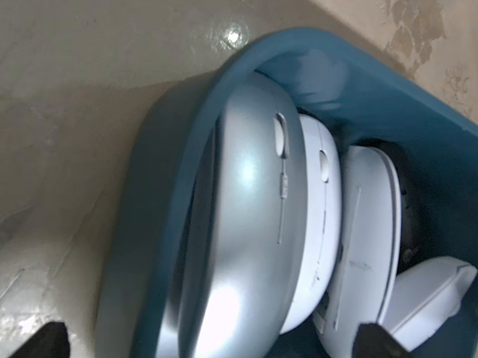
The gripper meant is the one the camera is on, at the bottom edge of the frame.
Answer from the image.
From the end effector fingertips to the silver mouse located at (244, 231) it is 3.1 cm.
